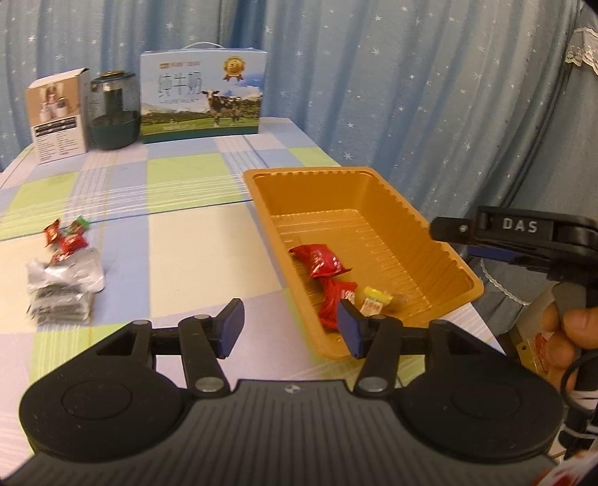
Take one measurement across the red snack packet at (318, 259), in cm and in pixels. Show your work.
Physical size ≈ 3.4 cm
Edges: (308, 271), (329, 249)
Apparent size = sqrt((329 - 308)^2 + (271 - 249)^2) = 30 px
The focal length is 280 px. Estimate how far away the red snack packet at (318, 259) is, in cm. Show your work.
Depth = focal length * physical size / apparent size = 280 * 3.4 / 30 = 31.7 cm
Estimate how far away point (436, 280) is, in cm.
31.3
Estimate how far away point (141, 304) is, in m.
0.26
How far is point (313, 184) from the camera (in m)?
0.40
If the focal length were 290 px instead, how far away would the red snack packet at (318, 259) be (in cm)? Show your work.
Depth = focal length * physical size / apparent size = 290 * 3.4 / 30 = 32.9 cm
